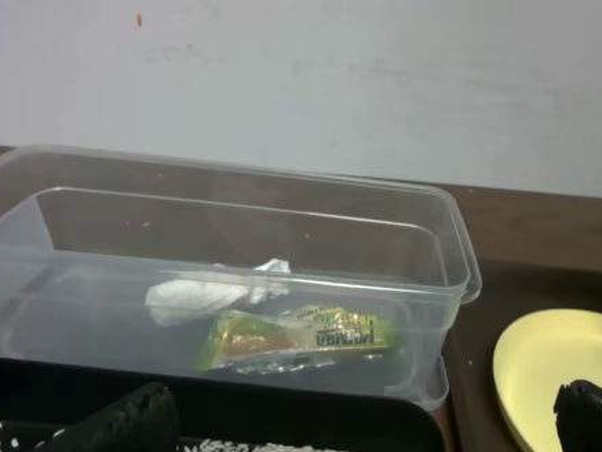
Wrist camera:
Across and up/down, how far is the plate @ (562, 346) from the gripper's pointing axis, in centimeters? Right by 16 cm and down by 16 cm
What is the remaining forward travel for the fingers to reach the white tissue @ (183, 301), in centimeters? Around 14 cm
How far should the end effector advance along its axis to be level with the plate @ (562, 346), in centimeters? Around 22 cm
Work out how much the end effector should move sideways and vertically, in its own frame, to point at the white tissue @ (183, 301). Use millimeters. Left by 102 mm and down by 64 mm
